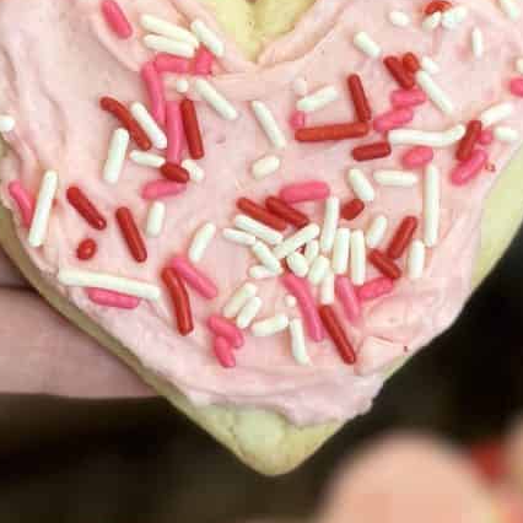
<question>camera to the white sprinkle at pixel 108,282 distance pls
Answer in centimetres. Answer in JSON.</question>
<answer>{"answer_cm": 28.8}</answer>
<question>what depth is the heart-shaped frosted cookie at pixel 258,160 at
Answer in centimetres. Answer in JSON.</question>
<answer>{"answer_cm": 29.0}</answer>
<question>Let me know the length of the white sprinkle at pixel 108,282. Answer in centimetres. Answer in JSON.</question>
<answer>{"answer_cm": 1.4}</answer>
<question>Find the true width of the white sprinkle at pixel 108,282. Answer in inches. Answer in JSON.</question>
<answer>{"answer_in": 0.1}</answer>
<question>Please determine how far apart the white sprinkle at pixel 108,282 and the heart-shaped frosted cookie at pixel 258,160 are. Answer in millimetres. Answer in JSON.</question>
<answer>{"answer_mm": 27}</answer>
